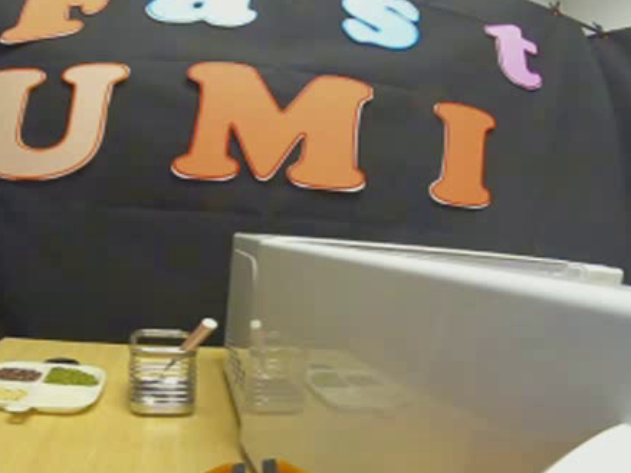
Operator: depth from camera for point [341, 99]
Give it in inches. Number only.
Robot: 36.1
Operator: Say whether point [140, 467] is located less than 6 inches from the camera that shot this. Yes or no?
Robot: No.
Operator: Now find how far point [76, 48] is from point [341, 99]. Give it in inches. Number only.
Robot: 21.8
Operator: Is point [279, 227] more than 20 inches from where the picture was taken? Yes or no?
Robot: Yes.
